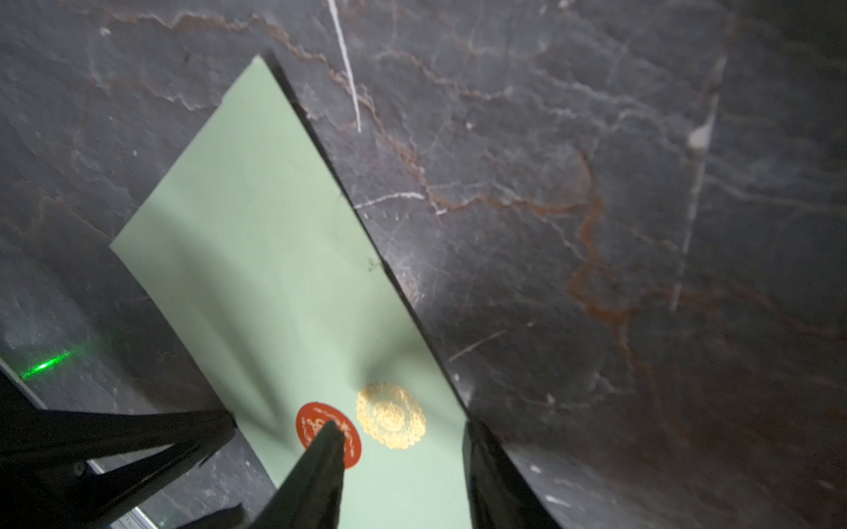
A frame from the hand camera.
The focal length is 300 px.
the gold sticker seen at (391, 422) along-axis offset from the gripper tips:
0.3 inches
